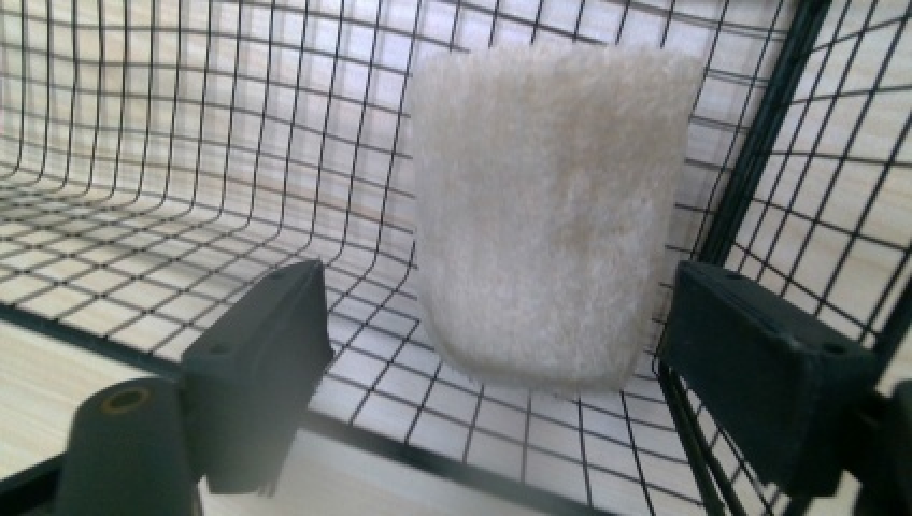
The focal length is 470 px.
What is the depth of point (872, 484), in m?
0.057
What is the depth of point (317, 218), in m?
0.177
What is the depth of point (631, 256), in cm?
10.1
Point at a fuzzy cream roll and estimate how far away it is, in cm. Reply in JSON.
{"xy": [549, 123], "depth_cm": 8.8}
